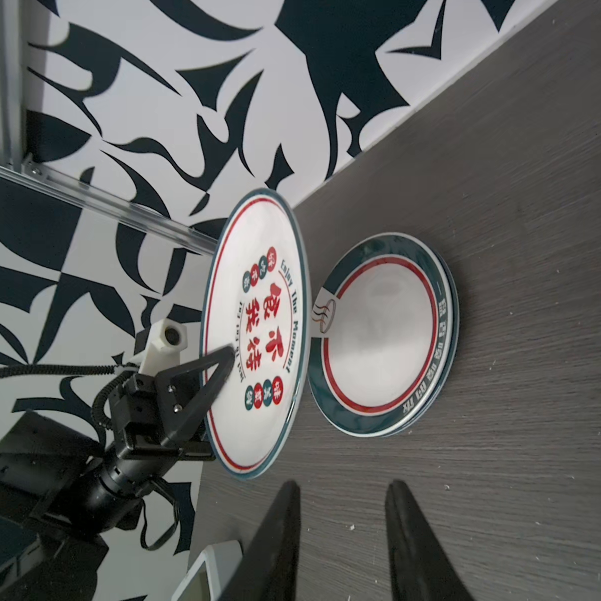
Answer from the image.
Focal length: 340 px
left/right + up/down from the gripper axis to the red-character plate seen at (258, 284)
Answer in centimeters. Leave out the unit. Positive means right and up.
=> -7.0, -2.5
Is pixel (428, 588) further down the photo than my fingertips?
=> yes
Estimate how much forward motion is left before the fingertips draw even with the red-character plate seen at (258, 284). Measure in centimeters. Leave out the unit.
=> 19.8
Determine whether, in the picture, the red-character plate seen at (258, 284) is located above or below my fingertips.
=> above
